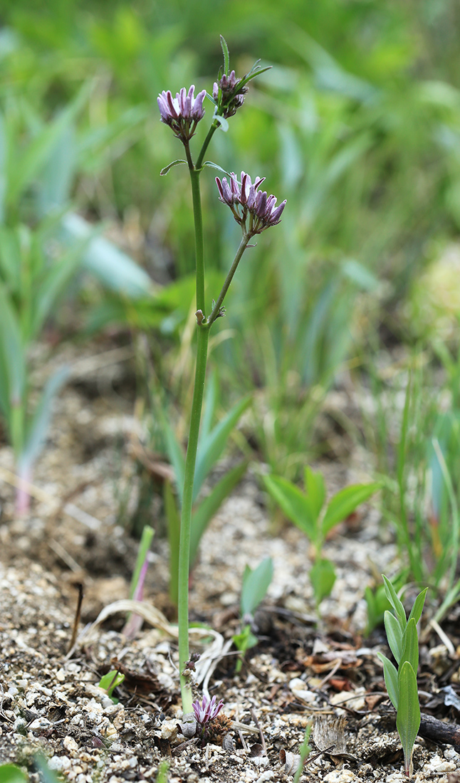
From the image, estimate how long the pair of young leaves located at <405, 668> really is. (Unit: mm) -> 64 millimeters
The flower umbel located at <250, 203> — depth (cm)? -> 28.7 centimeters
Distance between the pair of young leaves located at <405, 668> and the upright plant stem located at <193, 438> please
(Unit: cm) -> 9.8 centimeters
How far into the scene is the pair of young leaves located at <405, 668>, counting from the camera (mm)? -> 304 millimeters
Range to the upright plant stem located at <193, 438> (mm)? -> 313 millimeters
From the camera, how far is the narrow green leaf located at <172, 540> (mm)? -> 384 millimeters
